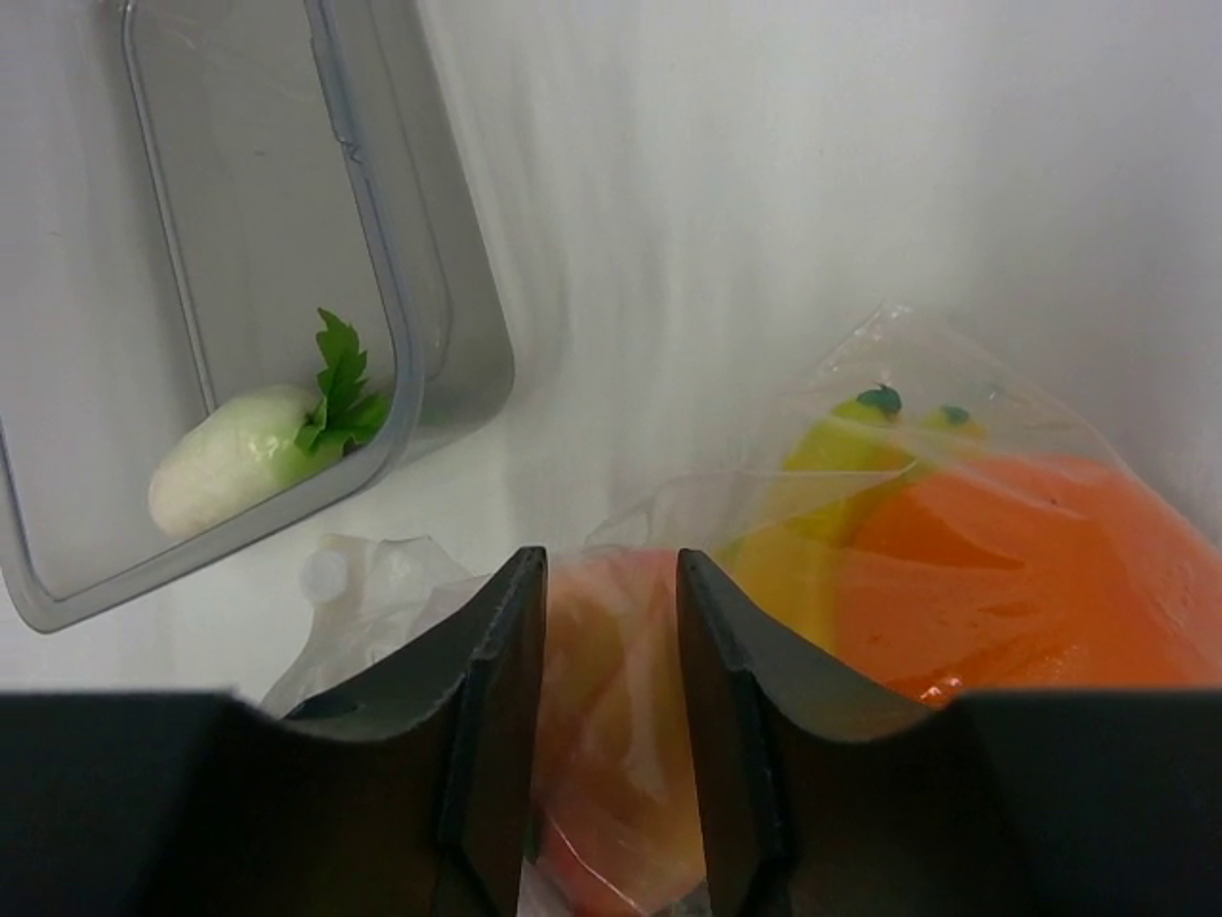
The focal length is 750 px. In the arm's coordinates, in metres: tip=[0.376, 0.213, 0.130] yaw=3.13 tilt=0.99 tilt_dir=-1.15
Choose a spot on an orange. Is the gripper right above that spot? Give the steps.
Orange: pixel (1032, 554)
Going straight down, the gripper lands at: (803, 521)
Gap right in the picture ≈ 0.071 m
Gap up in the picture ≈ -0.001 m
Picture right, in the arm's axes = (cos(yaw), sin(yaw)) = (cos(3.13), sin(3.13)) = (-1.000, 0.012)
Picture up, in the arm's axes = (-sin(yaw), cos(yaw)) = (-0.012, -1.000)
Move = gap right × picture right + gap up × picture up = 0.071 × (-1.000, 0.012) + (-0.001) × (-0.012, -1.000) = (-0.071, 0.002) m
Goal = tip + move = (0.376, 0.213) + (-0.071, 0.002) = (0.305, 0.215) m
Distance to move = √((-0.071)² + 0.002²) = 0.071 m
Lined up (within 0.02 m)? 0.071 ≥ 0.02, so no
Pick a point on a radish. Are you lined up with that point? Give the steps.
Radish: pixel (239, 459)
Going straight down, the gripper lands at: (803, 521)
Gap right in the picture ≈ -0.222 m
Gap up in the picture ≈ 0.022 m
Picture right, in the arm's axes = (cos(yaw), sin(yaw)) = (cos(3.13), sin(3.13)) = (-1.000, 0.012)
Picture up, in the arm's axes = (-sin(yaw), cos(yaw)) = (-0.012, -1.000)
Move = gap right × picture right + gap up × picture up = -0.222 × (-1.000, 0.012) + 0.022 × (-0.012, -1.000) = (0.222, -0.025) m
Goal = tip + move = (0.376, 0.213) + (0.222, -0.025) = (0.598, 0.188) m
Distance to move = √(0.222² + (-0.025)²) = 0.223 m
Lined up (within 0.02 m)? 0.223 ≥ 0.02, so no
